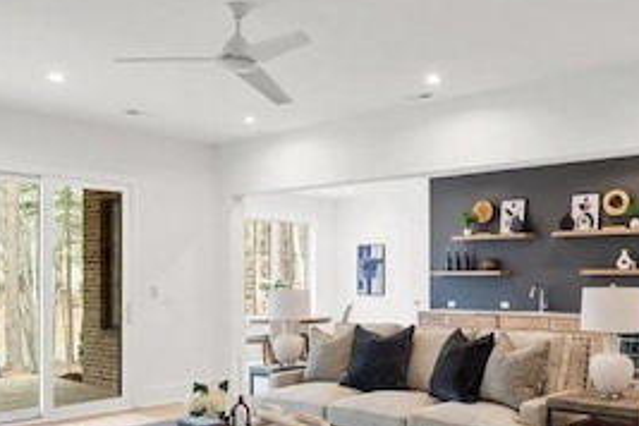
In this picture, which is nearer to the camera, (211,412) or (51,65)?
(211,412)

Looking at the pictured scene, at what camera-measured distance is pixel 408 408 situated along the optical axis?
442cm

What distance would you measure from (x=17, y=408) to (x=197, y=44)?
3806 millimetres

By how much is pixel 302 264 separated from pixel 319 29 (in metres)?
8.41

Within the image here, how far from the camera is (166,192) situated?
8061 millimetres

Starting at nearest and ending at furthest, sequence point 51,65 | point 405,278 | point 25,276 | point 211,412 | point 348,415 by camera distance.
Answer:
point 211,412 → point 348,415 → point 51,65 → point 25,276 → point 405,278

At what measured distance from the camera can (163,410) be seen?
7355mm

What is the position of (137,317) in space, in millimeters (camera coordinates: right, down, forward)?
(-1813, 1083, 7652)

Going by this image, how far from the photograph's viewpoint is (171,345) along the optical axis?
7933mm

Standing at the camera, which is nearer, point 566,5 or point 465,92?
point 566,5

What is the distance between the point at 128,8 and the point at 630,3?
2.81m

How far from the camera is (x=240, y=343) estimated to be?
8.30m

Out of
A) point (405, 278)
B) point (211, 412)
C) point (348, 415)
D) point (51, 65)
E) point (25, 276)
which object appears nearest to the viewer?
point (211, 412)

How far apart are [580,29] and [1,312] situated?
5.33 m

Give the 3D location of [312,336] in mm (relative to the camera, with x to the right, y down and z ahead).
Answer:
(-40, 959, 5648)

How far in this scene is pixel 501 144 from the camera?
593 centimetres

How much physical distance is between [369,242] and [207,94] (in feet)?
22.3

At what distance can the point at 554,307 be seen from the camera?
27.3ft

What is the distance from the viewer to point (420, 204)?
470 inches

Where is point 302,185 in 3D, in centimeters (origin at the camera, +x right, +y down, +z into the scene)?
(-14, -25, 758)

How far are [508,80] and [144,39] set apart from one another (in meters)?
2.64

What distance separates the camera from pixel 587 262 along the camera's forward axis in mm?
8193

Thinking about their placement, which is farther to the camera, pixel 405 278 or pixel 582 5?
pixel 405 278
